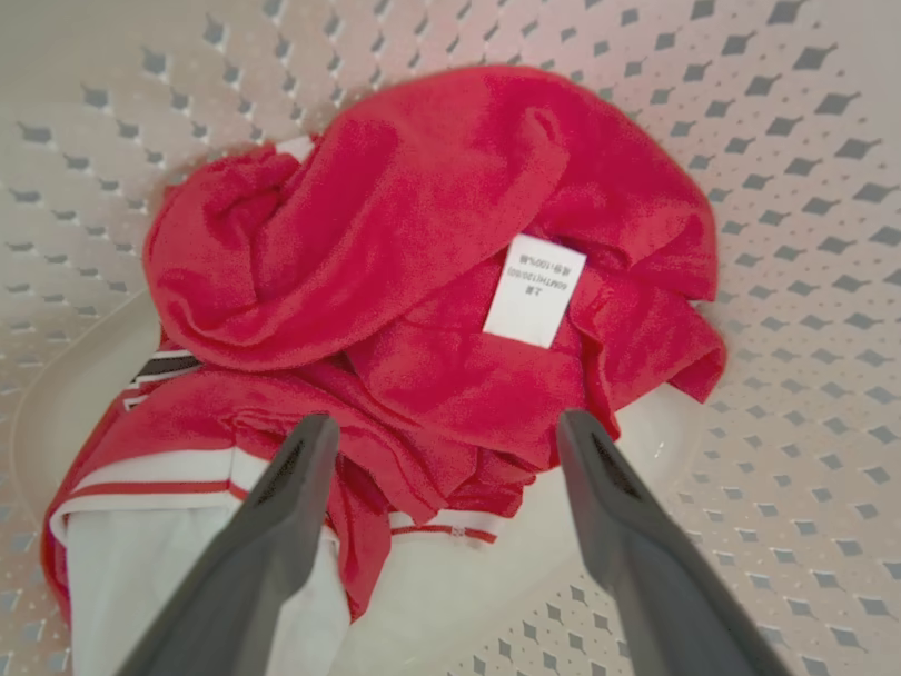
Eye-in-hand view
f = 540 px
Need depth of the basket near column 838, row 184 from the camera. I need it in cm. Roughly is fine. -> 14 cm
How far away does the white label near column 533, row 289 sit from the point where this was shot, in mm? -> 175 mm
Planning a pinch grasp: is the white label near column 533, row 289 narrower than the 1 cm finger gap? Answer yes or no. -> no
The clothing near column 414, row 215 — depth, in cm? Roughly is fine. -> 16 cm
